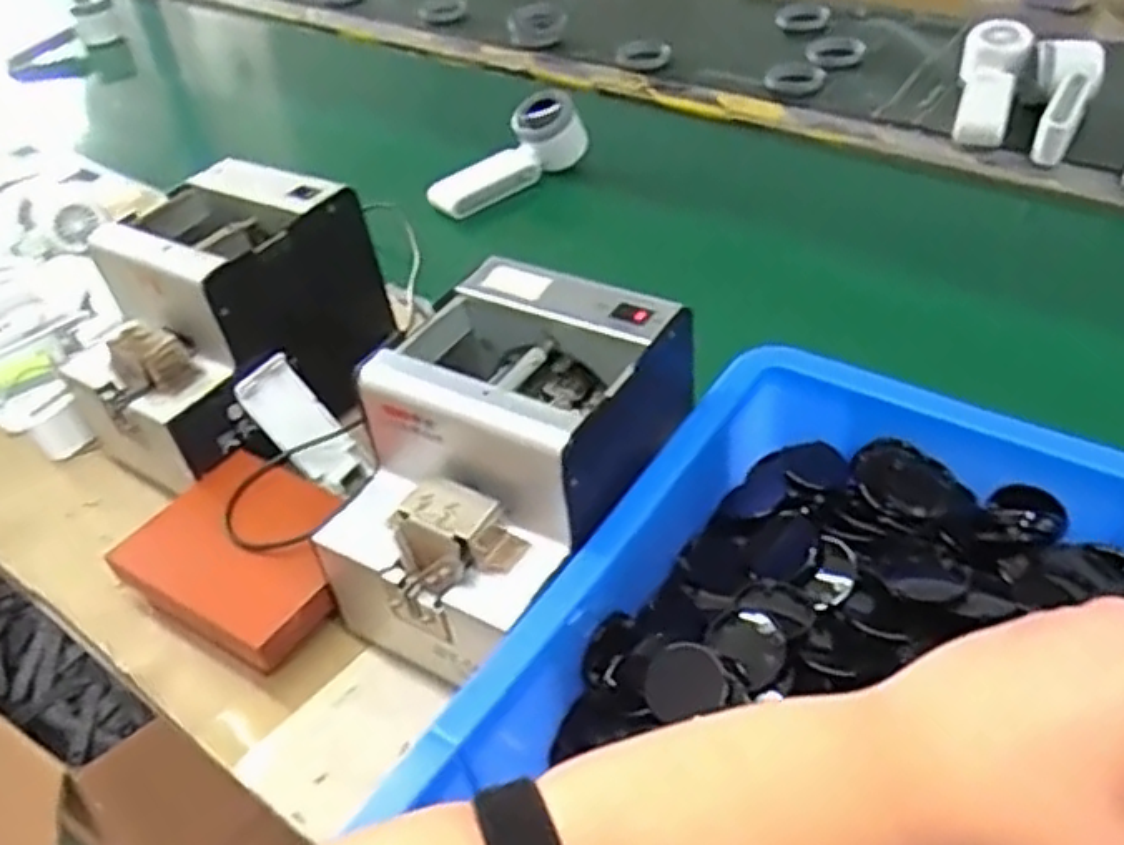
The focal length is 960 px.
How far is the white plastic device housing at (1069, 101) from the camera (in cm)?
87.2
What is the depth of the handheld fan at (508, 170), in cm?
90.3
